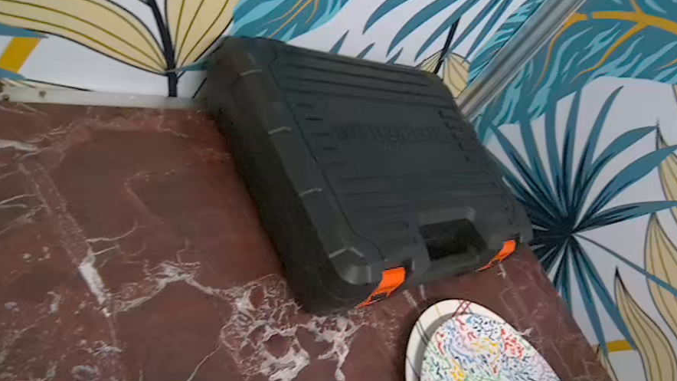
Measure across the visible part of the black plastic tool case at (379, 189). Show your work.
Physical size ≈ 27.1 cm
Edge pixels: (314, 51), (423, 282)
Apparent size = sqrt((423 - 314)^2 + (282 - 51)^2) = 255 px
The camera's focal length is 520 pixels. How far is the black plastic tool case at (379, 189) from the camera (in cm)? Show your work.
Depth = focal length * physical size / apparent size = 520 * 27.1 / 255 = 55.3 cm
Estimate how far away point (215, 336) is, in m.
0.422
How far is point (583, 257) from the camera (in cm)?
82.0
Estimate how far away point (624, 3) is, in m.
0.727
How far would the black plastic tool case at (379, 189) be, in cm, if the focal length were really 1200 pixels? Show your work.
Depth = focal length * physical size / apparent size = 1200 * 27.1 / 255 = 127.5 cm
